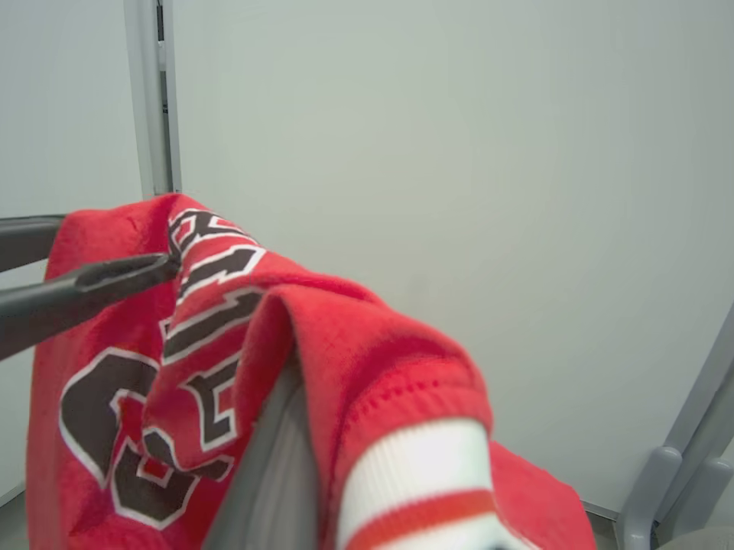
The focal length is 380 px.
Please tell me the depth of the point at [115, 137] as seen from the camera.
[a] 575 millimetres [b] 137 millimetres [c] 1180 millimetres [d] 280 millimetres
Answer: [a] 575 millimetres
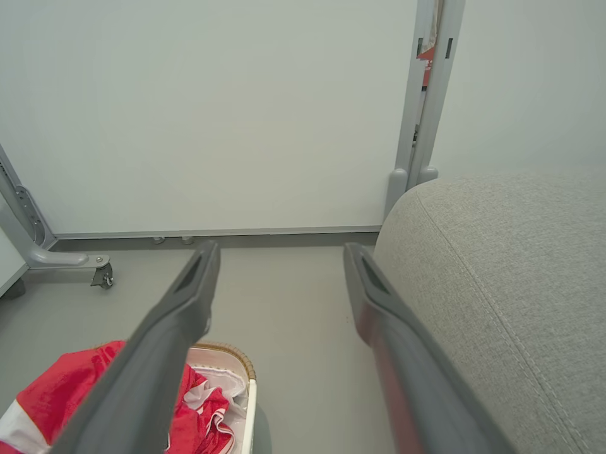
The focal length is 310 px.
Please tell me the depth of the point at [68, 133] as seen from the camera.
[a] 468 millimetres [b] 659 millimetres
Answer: [b] 659 millimetres
